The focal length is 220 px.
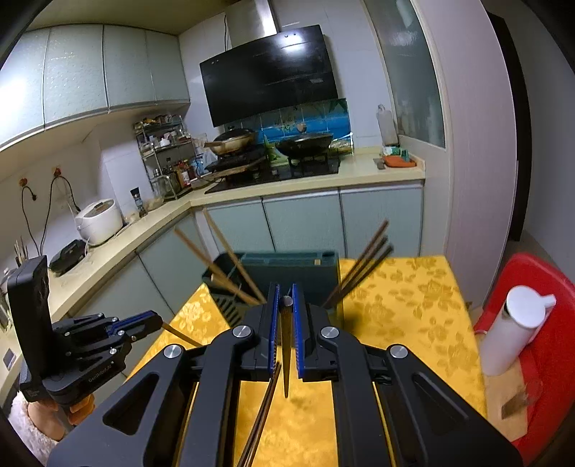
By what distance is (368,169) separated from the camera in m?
0.930

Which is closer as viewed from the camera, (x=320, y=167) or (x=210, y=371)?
(x=210, y=371)

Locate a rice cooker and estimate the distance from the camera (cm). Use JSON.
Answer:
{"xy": [99, 219], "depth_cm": 82.6}

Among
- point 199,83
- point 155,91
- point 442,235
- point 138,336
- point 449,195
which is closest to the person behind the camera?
point 138,336

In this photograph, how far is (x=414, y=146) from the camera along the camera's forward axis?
0.852 meters

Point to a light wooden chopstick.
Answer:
(180, 336)

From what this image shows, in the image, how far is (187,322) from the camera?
46.5 centimetres

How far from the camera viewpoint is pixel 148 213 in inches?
44.85

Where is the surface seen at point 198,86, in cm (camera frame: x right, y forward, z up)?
(-65.8, 130.0, 112.7)

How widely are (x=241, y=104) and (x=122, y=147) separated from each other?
0.813 metres

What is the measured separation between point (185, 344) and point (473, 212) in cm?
91.1

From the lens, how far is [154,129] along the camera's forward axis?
1.166 m

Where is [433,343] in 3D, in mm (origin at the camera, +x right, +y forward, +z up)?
(250, 280, -183)

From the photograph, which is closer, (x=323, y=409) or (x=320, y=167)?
(x=323, y=409)

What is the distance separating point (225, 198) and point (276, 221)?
288 millimetres

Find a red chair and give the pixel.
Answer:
(539, 359)

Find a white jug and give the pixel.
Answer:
[518, 327]

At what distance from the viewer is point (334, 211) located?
0.970 m

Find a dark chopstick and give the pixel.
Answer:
[286, 359]

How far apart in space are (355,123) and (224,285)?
132.6cm

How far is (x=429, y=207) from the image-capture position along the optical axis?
0.775 m

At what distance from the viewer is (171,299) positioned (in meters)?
0.975

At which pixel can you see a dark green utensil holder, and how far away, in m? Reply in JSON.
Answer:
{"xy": [288, 269], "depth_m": 0.318}
